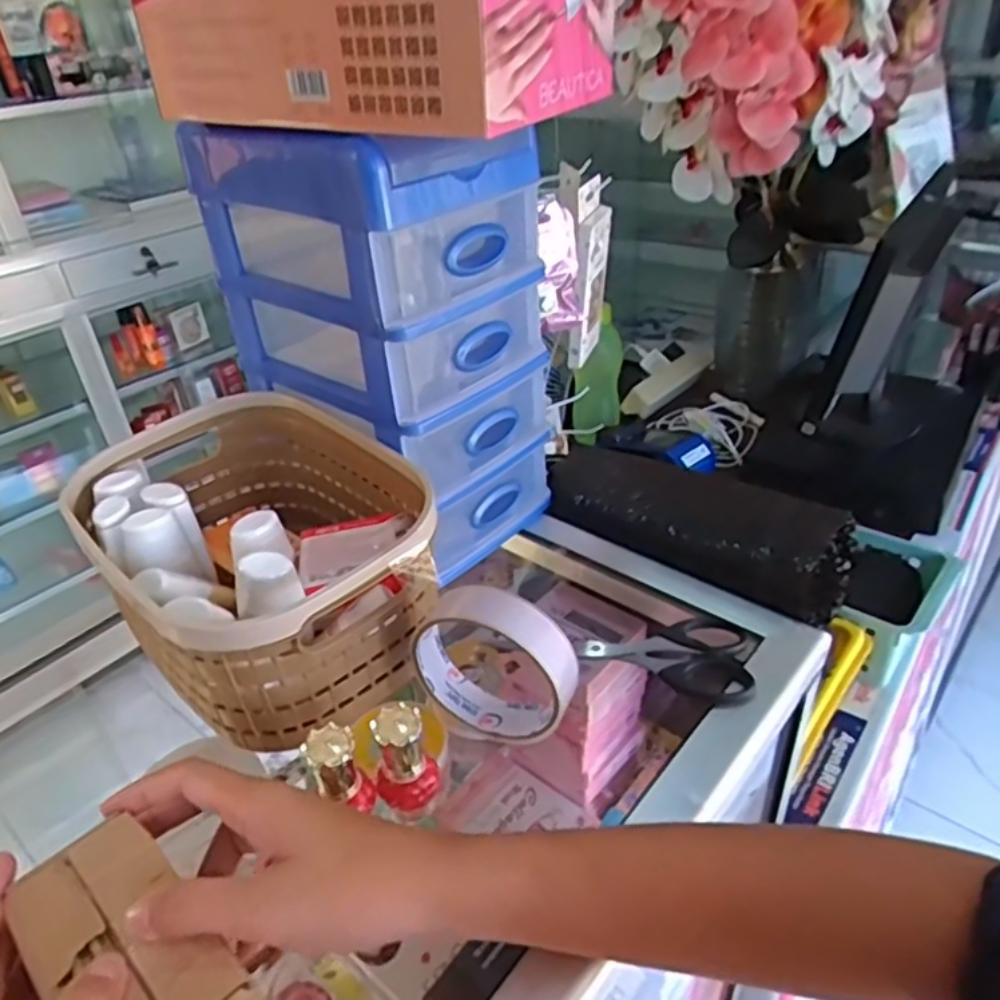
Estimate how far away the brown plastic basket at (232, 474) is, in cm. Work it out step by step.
Edge pixels: (190, 410), (371, 710)
Physical size ≈ 21.0 cm
Apparent size = √((371 - 190)² + (710 - 410)²) = 350 px
Focal length ≈ 760 px
Distance = focal length · physical size / apparent size = 760 · 21.0 / 350 = 45.6 cm
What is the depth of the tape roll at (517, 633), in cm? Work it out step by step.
Edge pixels: (414, 664), (579, 664)
Physical size ≈ 8.4 cm
Apparent size = 579 - 414 = 165 px
Distance = focal length · physical size / apparent size = 760 · 8.4 / 165 = 38.7 cm
